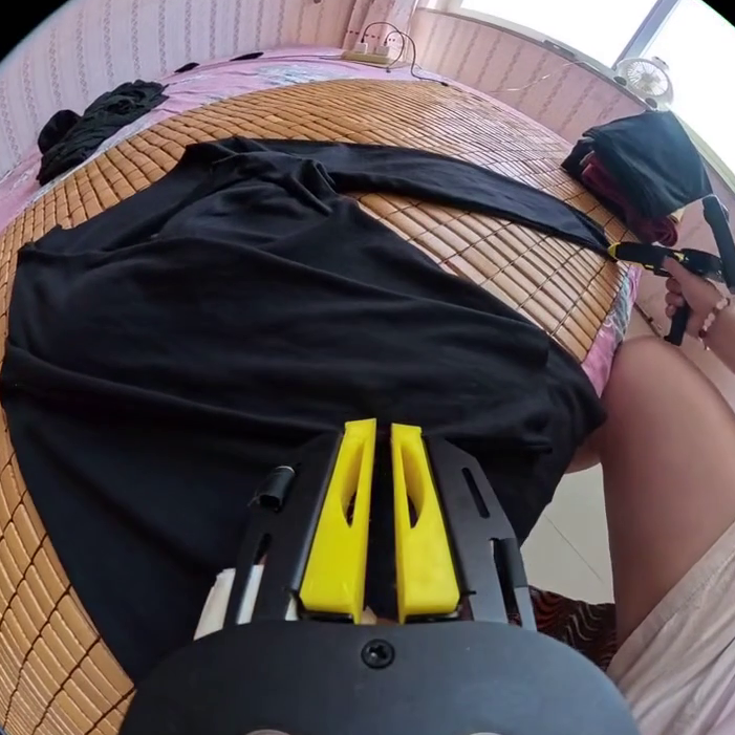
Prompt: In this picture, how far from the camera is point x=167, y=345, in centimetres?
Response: Approximately 16.7 cm

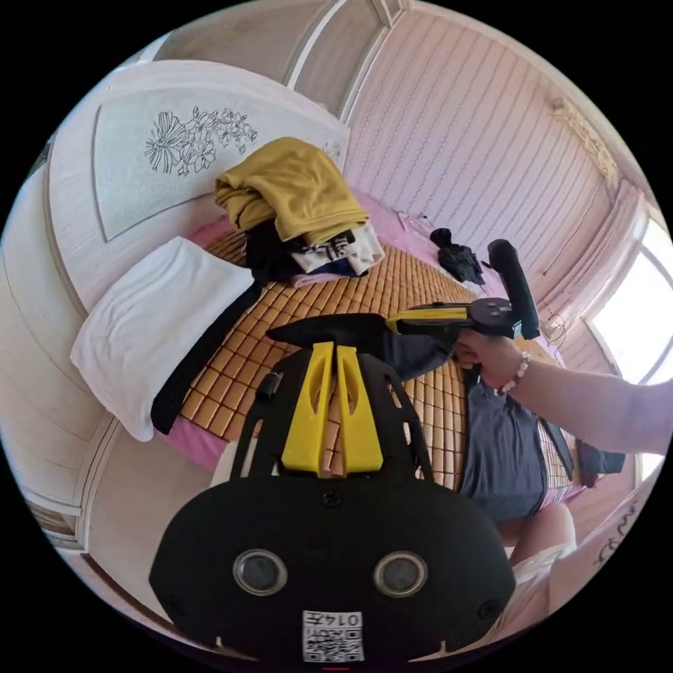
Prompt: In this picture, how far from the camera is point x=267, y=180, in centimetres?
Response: Approximately 26.8 cm

